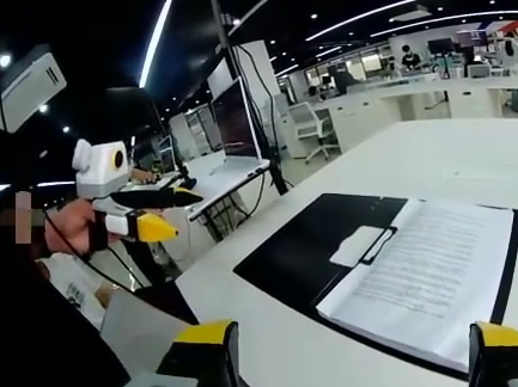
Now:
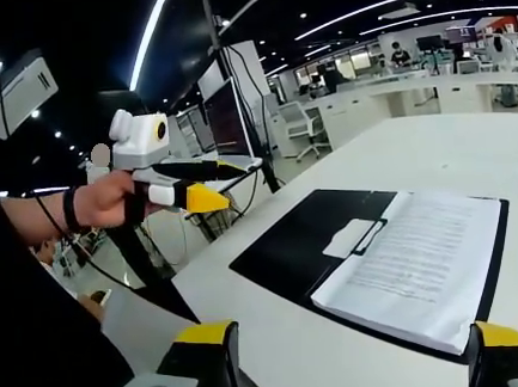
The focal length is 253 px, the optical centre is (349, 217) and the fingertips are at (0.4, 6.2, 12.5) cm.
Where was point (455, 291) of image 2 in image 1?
[465, 305]
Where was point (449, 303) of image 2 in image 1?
[458, 319]
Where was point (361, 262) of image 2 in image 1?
[369, 272]
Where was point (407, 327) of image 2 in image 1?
[415, 343]
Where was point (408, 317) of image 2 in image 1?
[416, 332]
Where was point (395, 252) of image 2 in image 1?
[404, 263]
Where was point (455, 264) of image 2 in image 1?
[465, 277]
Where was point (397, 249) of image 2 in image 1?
[406, 259]
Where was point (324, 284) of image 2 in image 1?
[330, 294]
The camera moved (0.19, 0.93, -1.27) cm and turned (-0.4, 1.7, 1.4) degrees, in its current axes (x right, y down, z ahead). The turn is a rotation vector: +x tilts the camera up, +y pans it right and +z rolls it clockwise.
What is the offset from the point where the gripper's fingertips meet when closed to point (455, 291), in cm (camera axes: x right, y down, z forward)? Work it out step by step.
Match in image 1: (465, 305)
Lens distortion: too large to triangulate
Depth ~ 28.1 cm
Right of the camera ~ 13.0 cm
Down from the camera ~ 8.9 cm
From the fingertips = (right, down, depth) - fingertips = (13.0, 8.9, 28.1) - (0.4, 6.2, 12.5) = (12.6, 2.7, 15.6) cm
Is that point where the fingertips would close? no
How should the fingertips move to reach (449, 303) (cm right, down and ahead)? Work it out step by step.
Match in image 1: (458, 319)
Lens distortion: too large to triangulate
Depth ~ 26.7 cm
Right of the camera ~ 11.6 cm
Down from the camera ~ 10.0 cm
From the fingertips = (right, down, depth) - fingertips = (11.6, 10.0, 26.7) - (0.4, 6.2, 12.5) = (11.2, 3.8, 14.2) cm
Is that point where the fingertips would close? no
